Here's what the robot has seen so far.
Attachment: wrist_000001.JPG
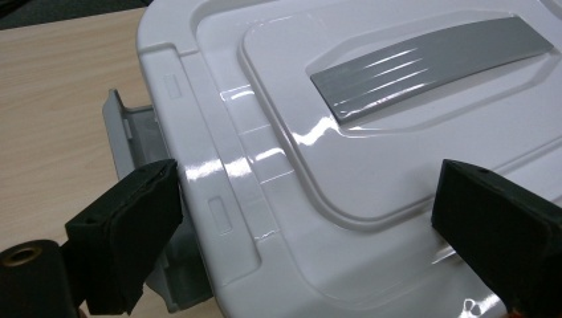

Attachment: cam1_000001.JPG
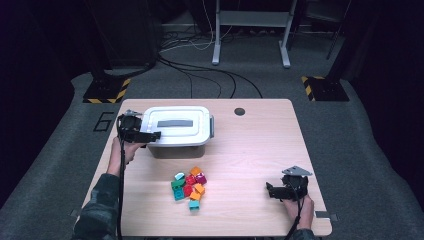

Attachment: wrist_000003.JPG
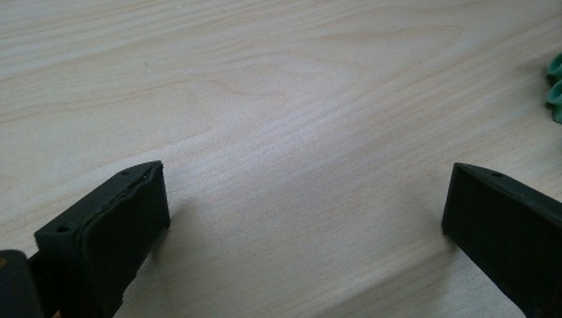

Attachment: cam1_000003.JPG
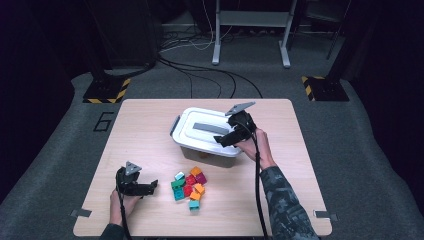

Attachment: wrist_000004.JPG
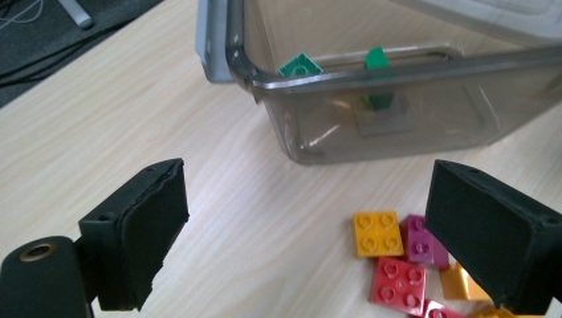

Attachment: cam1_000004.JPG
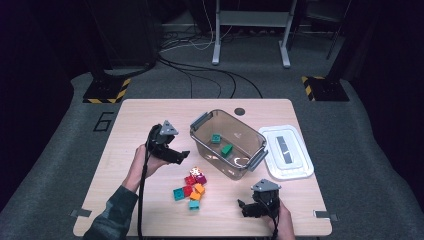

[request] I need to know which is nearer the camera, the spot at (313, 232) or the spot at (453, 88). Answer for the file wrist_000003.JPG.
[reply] the spot at (313, 232)
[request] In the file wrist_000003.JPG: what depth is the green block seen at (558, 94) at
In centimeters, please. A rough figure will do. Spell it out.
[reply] twelve centimetres
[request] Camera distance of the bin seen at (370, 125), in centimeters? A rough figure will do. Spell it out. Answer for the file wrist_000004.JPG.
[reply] nineteen centimetres
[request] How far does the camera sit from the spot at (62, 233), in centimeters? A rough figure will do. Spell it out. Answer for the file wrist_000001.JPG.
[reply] twenty centimetres
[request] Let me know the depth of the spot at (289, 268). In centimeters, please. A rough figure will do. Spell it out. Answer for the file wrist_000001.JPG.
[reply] eight centimetres
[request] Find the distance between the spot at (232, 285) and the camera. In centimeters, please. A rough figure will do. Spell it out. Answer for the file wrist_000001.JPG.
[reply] eight centimetres
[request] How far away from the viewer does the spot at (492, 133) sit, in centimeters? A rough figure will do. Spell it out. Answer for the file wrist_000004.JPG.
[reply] twenty-two centimetres
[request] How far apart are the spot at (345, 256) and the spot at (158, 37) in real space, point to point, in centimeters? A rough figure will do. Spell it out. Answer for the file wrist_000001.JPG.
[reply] twelve centimetres
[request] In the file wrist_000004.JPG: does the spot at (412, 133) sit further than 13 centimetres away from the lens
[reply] yep
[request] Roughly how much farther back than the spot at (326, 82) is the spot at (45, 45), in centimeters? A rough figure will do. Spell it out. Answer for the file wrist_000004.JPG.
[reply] one hundred twenty-two centimetres
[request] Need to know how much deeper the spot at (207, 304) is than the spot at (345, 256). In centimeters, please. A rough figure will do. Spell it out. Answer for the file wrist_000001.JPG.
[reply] ten centimetres
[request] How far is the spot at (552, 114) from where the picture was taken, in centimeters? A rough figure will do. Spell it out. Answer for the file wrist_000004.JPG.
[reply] twenty-six centimetres
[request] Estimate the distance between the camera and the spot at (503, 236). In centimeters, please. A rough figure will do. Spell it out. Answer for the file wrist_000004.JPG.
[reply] seven centimetres
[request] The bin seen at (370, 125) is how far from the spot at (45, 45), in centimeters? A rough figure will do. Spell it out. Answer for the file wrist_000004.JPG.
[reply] one hundred seventy-four centimetres
